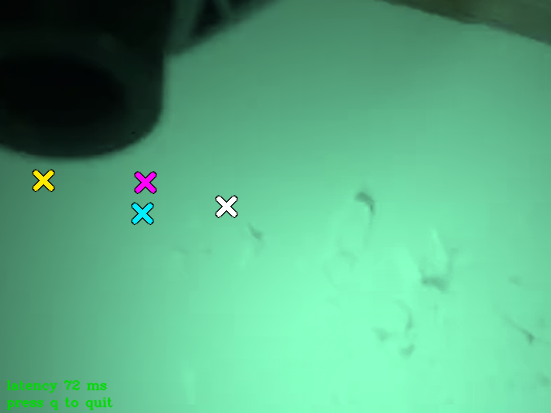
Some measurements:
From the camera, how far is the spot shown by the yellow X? 236 millimeters.
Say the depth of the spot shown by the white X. Depth: 249 millimeters.
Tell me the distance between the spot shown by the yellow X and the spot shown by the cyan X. Roughly 39 millimeters in a straight line.
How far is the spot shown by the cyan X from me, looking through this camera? It's roughly 245 millimeters from the lens.
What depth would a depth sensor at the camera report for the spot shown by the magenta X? The depth is 242 millimeters.
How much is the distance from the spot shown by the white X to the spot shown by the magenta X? Around 33 millimeters, point to point.
